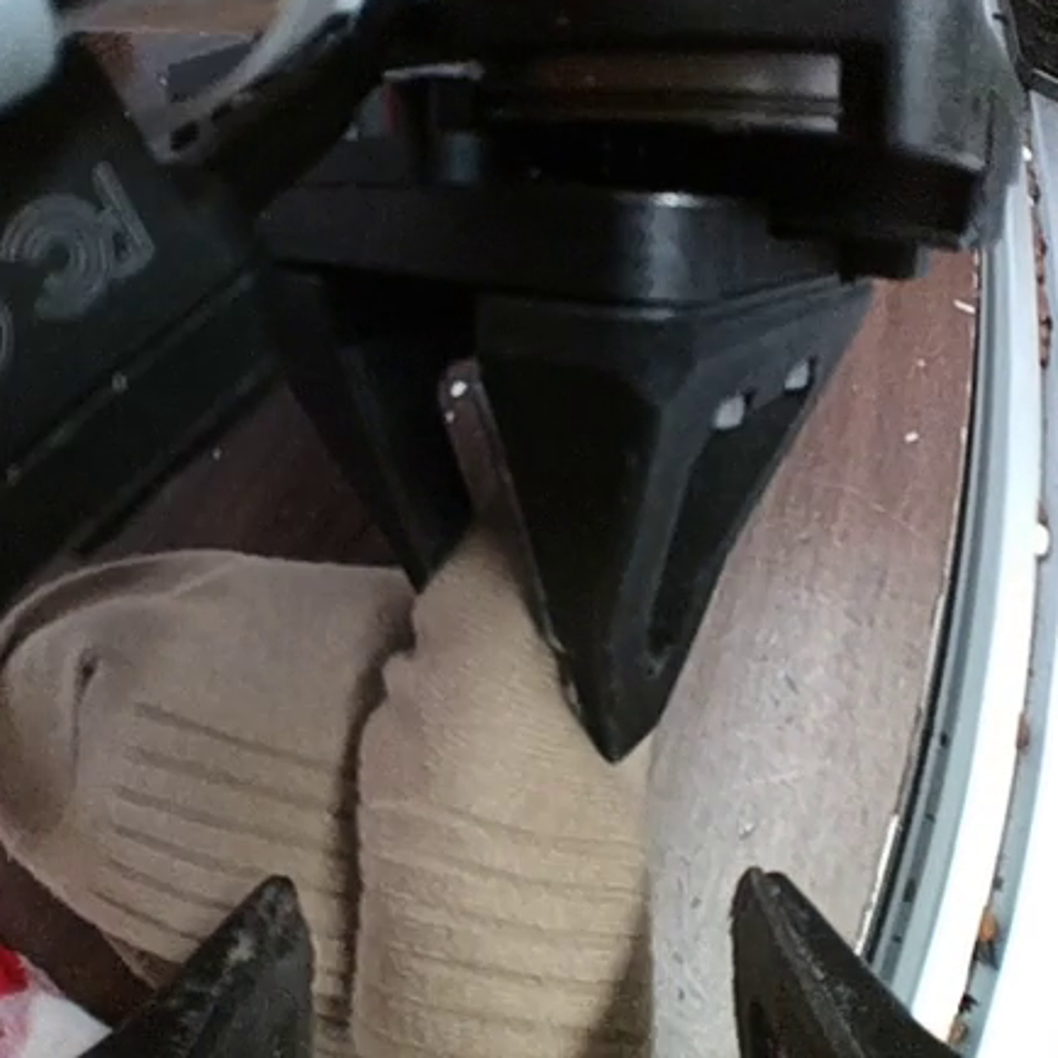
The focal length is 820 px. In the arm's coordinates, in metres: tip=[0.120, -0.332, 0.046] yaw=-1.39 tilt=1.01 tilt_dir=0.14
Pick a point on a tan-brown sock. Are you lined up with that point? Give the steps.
Tan-brown sock: at (500, 937)
Spot straight below the gripper: (521, 917)
Offset right in the picture ~ -0.003 m
Offset up in the picture ~ -0.003 m
Picture right, in the arm's axes = (cos(yaw), sin(yaw)) = (cos(-1.39), sin(-1.39)) = (0.180, -0.984)
Picture up, in the arm's axes = (-sin(yaw), cos(yaw)) = (0.984, 0.180)
Move = offset right * picture right + offset up * picture up = -0.003 * (0.180, -0.984) + (-0.003) * (0.984, 0.180) = (-0.003, 0.002) m
New position = tip + move = (0.120, -0.332) + (-0.003, 0.002) = (0.117, -0.330) m
Length of the move = sqrt((-0.003)**2 + 0.002**2) = 0.004 m
Lined up (within 0.02 m)? 0.004 < 0.02, so yes
